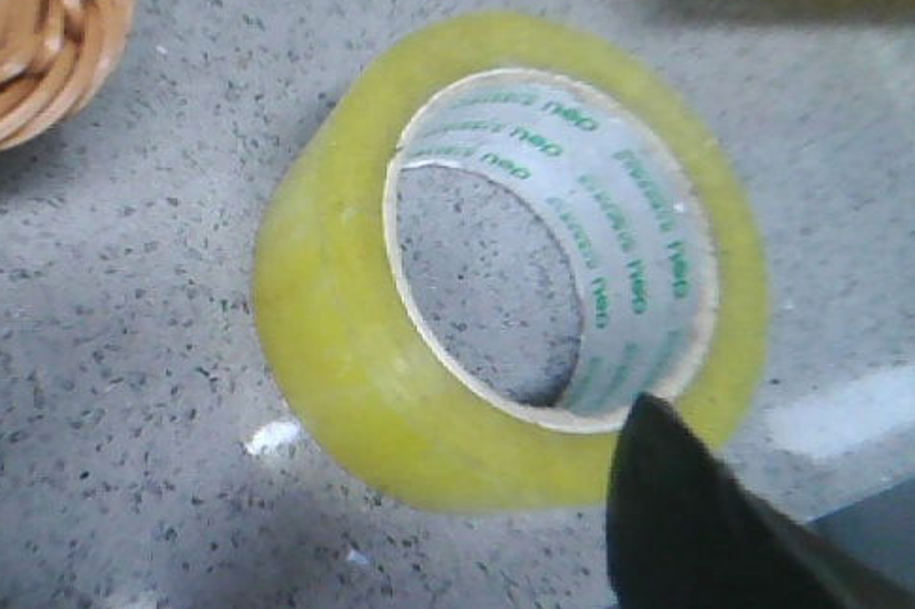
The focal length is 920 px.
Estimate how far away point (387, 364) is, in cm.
17.5
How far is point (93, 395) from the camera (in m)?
0.20
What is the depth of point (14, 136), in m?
0.15
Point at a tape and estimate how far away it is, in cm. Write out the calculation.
Location: (523, 102)
Opposite edges: (276, 378), (725, 161)
Size in pixels = √((725 - 276)² + (378 - 161)²) = 499 px
True size ≈ 11.9 cm
Distance from the camera = focal length · true size / size in pixels = 920 · 11.9 / 499 = 21.9 cm
